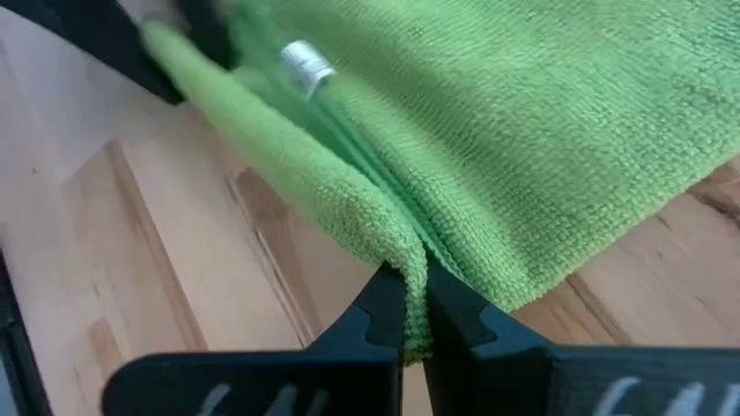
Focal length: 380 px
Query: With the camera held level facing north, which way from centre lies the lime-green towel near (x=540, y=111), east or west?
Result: east
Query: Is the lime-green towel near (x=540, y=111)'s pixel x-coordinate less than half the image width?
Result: no
